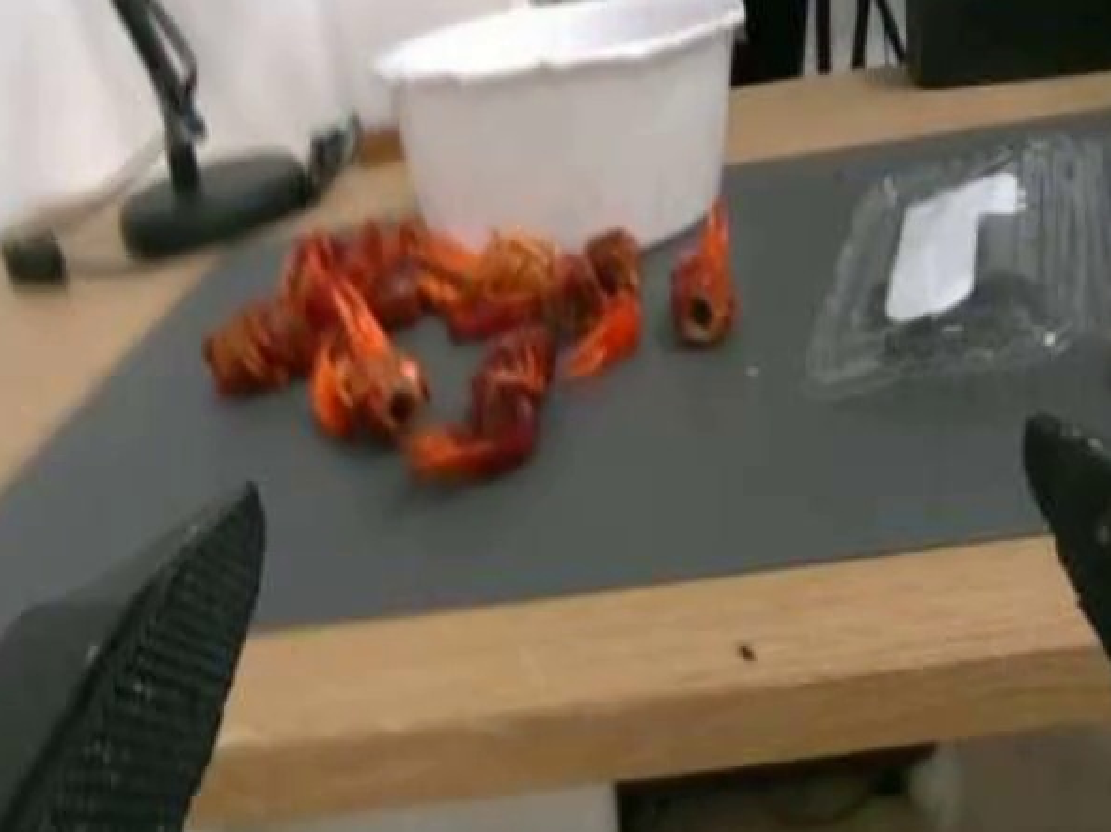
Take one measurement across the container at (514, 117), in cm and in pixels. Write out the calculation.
Real size ≈ 18.6 cm
Endpoints: (397, 117), (724, 117)
Size in the image = 724 - 397 = 327 px
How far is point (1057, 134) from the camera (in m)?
0.604
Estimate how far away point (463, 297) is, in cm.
47.6
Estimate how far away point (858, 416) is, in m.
0.349
